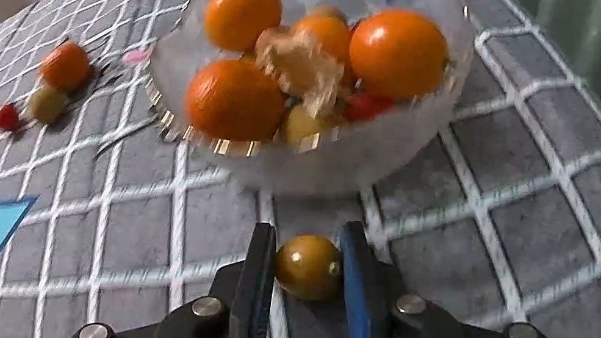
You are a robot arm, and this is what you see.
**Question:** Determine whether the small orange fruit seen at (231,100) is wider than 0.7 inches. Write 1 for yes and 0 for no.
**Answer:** 1

